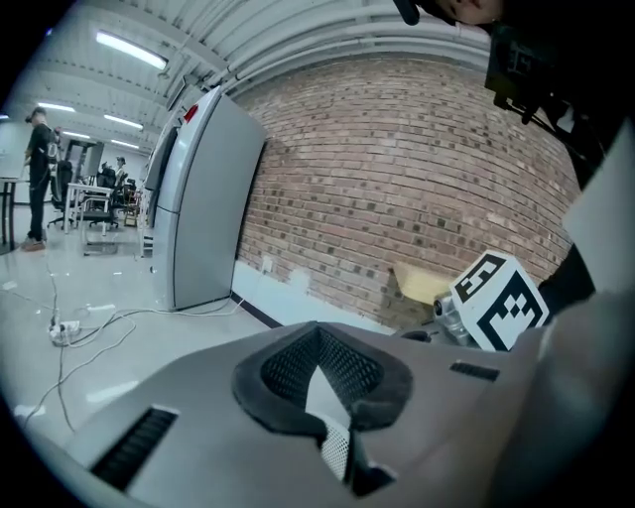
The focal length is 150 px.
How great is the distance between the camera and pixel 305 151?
0.96 metres

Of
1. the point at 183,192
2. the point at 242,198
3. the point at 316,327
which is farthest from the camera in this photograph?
the point at 242,198

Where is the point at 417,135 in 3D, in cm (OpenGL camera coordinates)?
(59.4, 68.6, -64.7)

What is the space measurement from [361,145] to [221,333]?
4.859ft

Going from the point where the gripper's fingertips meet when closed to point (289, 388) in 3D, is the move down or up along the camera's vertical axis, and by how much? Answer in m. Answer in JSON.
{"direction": "down", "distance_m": 0.028}

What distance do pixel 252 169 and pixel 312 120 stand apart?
605mm

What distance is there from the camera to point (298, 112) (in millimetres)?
988

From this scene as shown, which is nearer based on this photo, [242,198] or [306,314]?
[306,314]

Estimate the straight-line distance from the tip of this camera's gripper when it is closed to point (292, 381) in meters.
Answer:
0.05

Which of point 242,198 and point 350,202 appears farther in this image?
point 242,198

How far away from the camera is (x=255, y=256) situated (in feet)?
3.80

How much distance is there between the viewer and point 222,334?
2.604 ft

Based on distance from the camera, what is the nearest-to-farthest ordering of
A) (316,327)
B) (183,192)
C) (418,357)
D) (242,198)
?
1. (418,357)
2. (316,327)
3. (183,192)
4. (242,198)

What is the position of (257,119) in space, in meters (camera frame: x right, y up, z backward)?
(-0.606, 1.380, -1.197)

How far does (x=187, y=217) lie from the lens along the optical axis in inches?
29.13

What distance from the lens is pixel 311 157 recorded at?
0.94 metres

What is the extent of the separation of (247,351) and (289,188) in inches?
42.87

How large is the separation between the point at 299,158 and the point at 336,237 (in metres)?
0.65

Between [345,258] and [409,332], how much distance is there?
0.70m

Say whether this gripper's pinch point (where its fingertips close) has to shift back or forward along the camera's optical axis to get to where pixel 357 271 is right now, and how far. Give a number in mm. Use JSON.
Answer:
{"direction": "forward", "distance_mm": 713}

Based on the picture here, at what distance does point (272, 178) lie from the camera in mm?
1086

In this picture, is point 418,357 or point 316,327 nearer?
point 418,357

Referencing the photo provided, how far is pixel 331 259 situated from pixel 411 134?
0.90 meters

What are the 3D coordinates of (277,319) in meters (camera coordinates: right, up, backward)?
(-0.281, -0.497, -1.021)

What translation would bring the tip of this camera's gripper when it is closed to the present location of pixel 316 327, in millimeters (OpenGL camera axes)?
(-8, -1, 9)

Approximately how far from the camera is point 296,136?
99.3 cm

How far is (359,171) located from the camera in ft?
2.64
